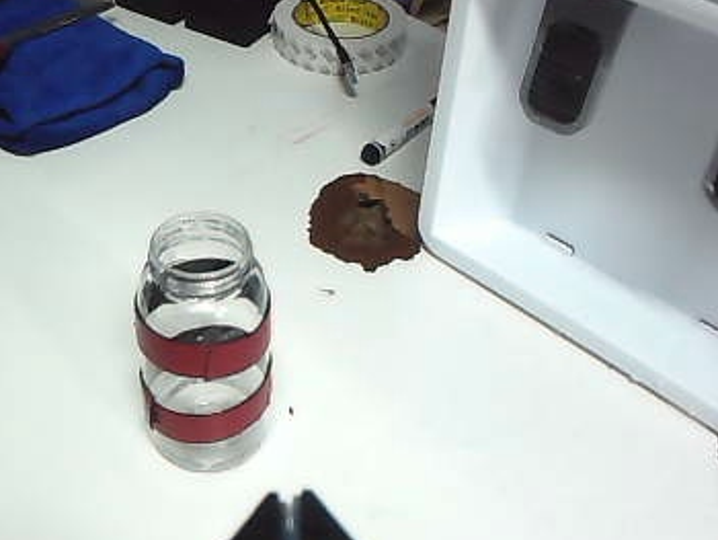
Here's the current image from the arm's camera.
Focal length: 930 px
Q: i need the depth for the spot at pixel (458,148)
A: 0.558 m
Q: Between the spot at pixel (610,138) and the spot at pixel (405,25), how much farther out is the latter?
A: 0.285 m
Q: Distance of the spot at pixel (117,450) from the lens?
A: 0.469 m
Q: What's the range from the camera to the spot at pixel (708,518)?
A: 0.471 m
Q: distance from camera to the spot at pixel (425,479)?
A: 0.472 m
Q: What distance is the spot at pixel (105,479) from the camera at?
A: 0.455 m
